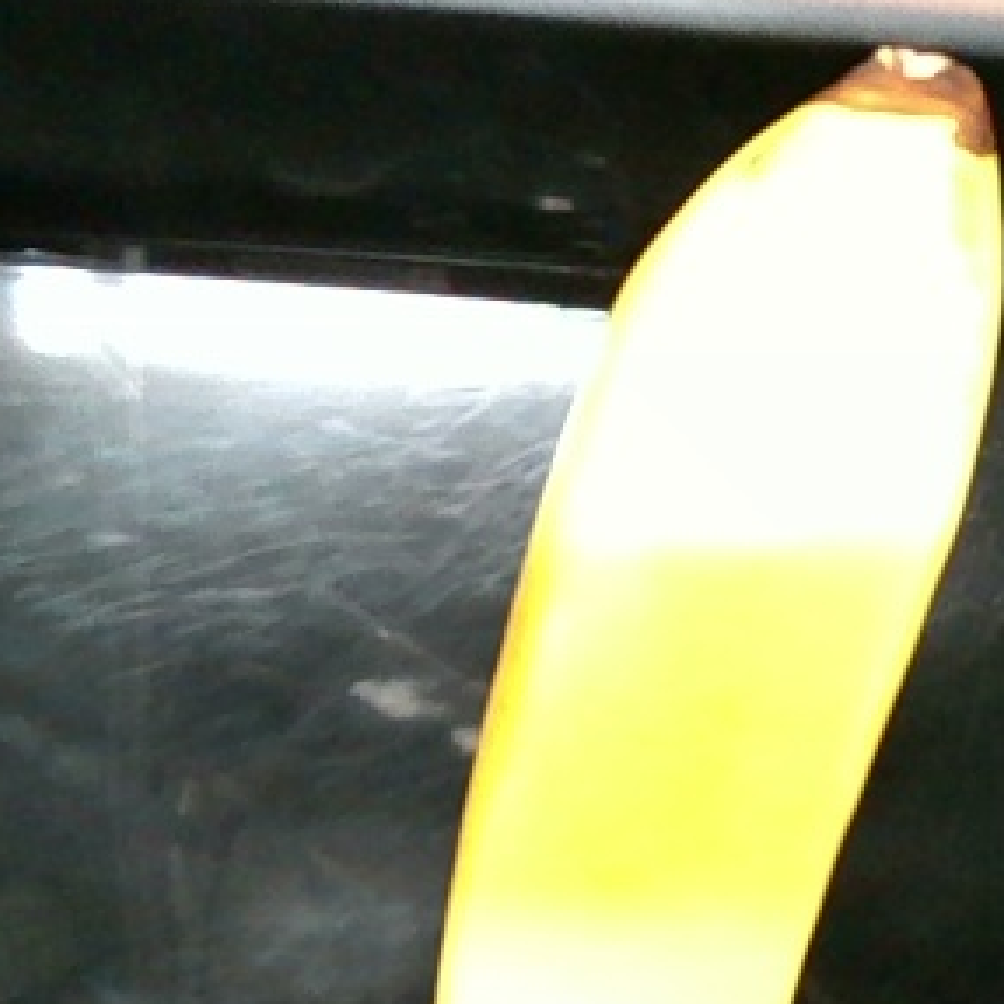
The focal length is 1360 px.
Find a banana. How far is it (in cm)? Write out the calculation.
Location: (753, 495)
Edge pixels: (493, 682), (862, 779)
Span in the image = sqrt((862 - 493)^2 + (779 - 682)^2) = 382 px
Physical span ≈ 3.2 cm
Depth = focal length * physical span / span in the image = 1360 * 3.2 / 382 = 11.4 cm
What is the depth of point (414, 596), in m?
0.216
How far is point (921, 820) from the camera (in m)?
0.223
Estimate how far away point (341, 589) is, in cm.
21.5
